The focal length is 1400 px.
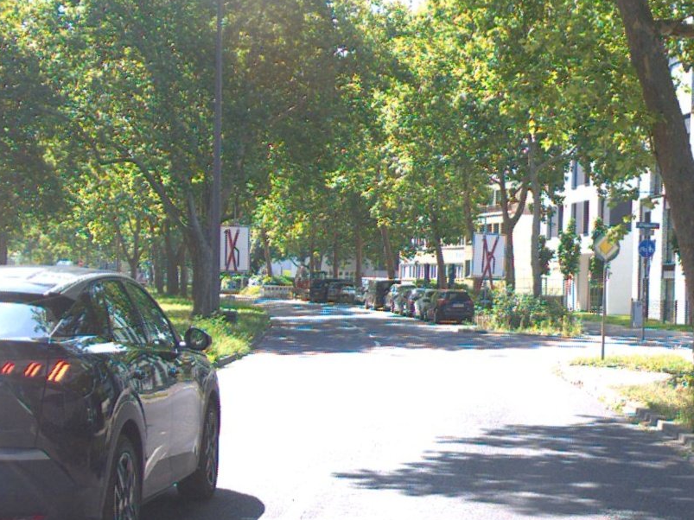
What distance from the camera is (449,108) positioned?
6320 centimetres

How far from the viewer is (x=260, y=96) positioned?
166 feet

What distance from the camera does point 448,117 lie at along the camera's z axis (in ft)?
199

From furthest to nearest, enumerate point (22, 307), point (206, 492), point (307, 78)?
point (307, 78), point (206, 492), point (22, 307)

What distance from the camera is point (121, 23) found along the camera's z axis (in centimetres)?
4770

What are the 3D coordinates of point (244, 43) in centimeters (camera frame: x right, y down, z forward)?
(-370, -753, 5194)

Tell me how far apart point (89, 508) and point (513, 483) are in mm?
5218

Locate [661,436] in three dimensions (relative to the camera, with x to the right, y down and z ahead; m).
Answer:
(3.49, 1.87, 15.23)

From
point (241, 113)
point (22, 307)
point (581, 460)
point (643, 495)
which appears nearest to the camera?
point (22, 307)

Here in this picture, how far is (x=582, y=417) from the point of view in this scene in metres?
17.6

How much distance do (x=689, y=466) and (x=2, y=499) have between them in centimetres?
771

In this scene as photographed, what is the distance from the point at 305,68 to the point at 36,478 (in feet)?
160

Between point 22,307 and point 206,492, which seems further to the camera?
point 206,492

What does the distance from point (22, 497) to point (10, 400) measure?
0.43 m

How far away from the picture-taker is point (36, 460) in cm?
655

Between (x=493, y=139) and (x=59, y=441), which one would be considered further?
(x=493, y=139)

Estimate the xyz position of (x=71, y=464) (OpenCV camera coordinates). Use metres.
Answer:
(-1.27, 0.91, 6.67)

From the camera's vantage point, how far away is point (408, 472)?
1222 centimetres

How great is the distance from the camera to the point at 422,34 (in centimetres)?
5246

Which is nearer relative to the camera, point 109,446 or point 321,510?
point 109,446

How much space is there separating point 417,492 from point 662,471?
255 centimetres

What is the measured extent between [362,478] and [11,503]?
5.76 meters

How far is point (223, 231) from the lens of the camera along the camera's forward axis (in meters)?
51.1
